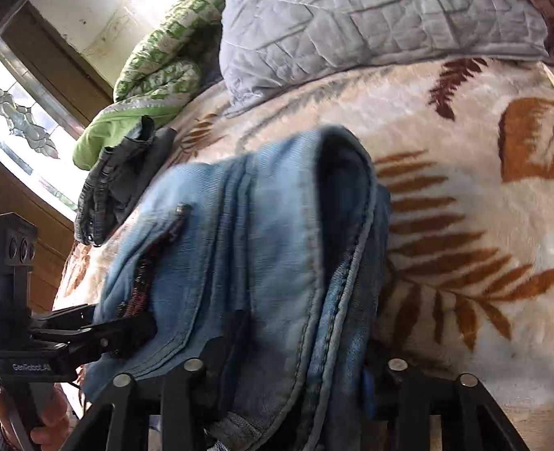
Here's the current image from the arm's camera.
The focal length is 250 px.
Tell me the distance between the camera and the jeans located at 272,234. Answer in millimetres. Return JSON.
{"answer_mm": 115}
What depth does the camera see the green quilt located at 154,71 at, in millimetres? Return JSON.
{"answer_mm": 472}
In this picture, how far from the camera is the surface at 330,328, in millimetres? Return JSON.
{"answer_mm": 86}
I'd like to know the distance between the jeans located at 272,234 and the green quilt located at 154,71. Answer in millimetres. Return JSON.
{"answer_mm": 603}
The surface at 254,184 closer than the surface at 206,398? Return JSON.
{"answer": false}
